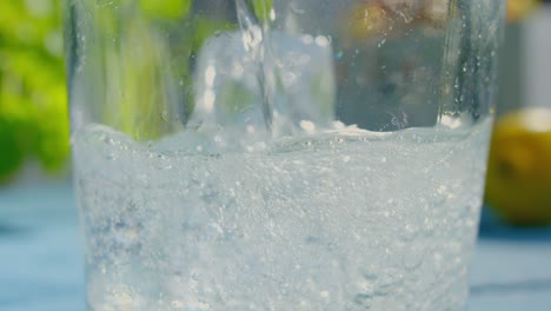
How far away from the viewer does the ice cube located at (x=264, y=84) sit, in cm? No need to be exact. Around 25 cm
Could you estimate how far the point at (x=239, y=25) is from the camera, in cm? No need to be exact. Around 25 cm
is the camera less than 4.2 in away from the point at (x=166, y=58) No
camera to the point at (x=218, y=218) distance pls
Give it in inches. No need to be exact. Around 10 in
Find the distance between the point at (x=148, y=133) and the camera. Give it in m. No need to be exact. Around 0.25 m
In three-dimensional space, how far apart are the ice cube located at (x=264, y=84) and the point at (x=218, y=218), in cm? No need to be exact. Around 3 cm
